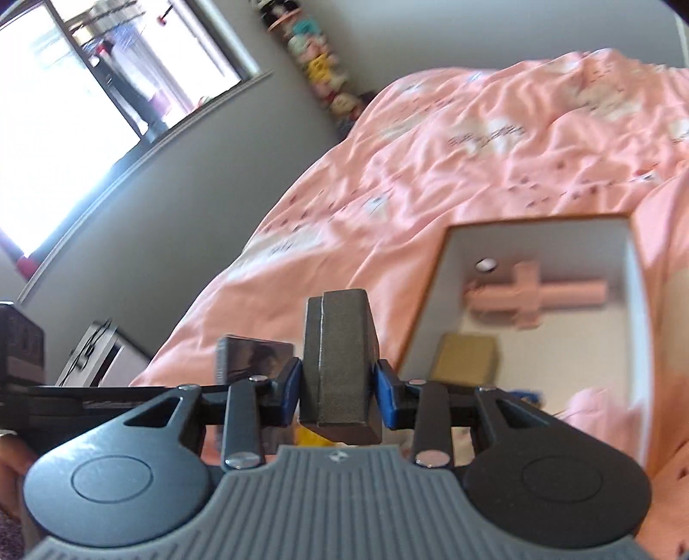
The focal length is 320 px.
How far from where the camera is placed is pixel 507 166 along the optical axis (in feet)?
1.640

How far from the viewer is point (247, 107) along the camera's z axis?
1.643 meters

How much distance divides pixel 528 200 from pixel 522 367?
0.798ft

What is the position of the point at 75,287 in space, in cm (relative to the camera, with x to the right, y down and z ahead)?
(-114.0, -1.7, 105.4)

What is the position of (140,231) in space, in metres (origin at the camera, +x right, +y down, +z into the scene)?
(-0.922, -0.276, 1.281)

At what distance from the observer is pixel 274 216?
2.458 feet

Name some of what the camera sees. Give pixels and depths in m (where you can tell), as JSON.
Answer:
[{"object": "window", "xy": [65, 108]}, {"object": "tan cardboard packet", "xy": [465, 362], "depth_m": 0.298}, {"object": "dark grey box", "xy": [338, 362], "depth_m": 0.129}, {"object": "orange storage box", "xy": [431, 302], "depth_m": 0.303}, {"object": "photo card box", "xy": [254, 353]}]

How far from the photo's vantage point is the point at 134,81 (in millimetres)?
1270

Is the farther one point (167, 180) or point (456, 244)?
point (167, 180)

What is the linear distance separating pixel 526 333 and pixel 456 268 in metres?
0.112

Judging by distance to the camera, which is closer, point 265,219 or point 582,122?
point 582,122

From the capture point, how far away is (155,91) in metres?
1.391

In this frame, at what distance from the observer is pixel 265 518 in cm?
4.1

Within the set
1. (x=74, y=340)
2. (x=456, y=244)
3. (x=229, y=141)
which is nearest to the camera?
(x=456, y=244)

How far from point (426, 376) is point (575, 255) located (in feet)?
0.687

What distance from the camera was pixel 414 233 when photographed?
484mm

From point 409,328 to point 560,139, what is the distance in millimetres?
507

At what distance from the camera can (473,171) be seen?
53.1 centimetres
